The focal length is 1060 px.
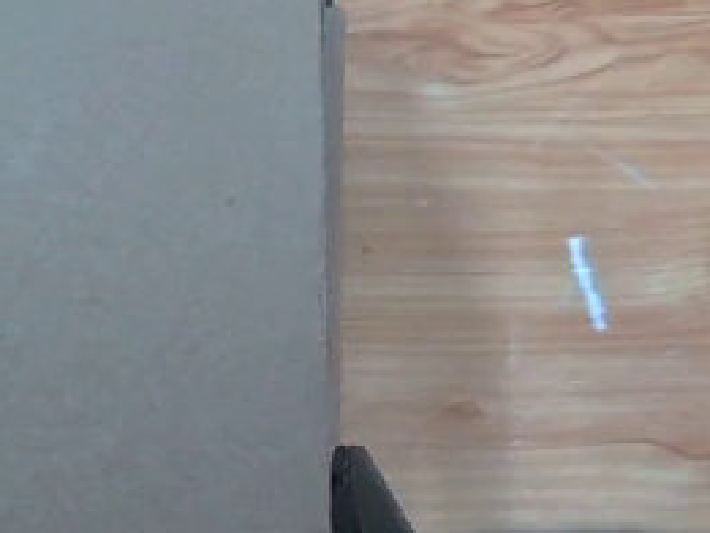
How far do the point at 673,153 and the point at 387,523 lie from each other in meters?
0.206

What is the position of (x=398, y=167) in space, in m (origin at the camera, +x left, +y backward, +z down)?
(-0.012, -0.288, -0.026)

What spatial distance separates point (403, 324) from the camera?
27.6 centimetres

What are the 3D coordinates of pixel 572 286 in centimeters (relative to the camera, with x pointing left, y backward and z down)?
(-5.7, -28.0, 0.6)

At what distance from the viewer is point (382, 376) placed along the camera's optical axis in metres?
0.272

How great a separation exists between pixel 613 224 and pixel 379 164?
65 millimetres

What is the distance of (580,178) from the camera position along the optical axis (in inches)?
11.40

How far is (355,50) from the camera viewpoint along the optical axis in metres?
0.298

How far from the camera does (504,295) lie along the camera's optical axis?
0.279 metres

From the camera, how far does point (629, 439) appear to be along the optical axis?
269mm

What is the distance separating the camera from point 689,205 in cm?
28.8

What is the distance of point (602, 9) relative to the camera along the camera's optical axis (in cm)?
30.4

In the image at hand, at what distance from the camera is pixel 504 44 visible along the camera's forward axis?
0.300 m

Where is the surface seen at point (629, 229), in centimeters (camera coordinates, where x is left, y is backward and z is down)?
(-7.3, -28.6, -0.9)
